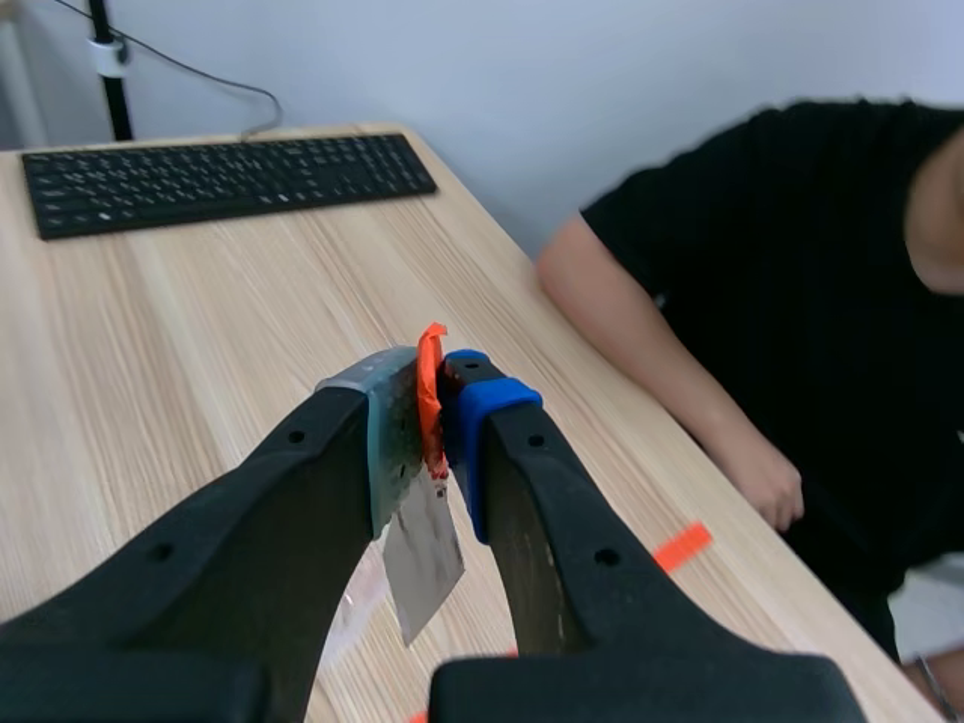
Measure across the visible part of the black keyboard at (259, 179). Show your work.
Physical span ≈ 41.5 cm
Edges: (30, 197), (423, 167)
Apparent span = √((423 − 30)² + (197 − 167)²) = 394 px
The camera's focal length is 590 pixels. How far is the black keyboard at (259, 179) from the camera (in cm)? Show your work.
Distance from the camera = focal length × physical span ÷ apparent span = 590 × 41.5 ÷ 394 = 62.1 cm
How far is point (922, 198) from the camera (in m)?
0.501
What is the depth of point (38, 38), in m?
0.785
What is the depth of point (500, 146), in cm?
84.0
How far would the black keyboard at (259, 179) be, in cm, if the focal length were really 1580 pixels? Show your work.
Distance from the camera = focal length × physical span ÷ apparent span = 1580 × 41.5 ÷ 394 = 166.4 cm
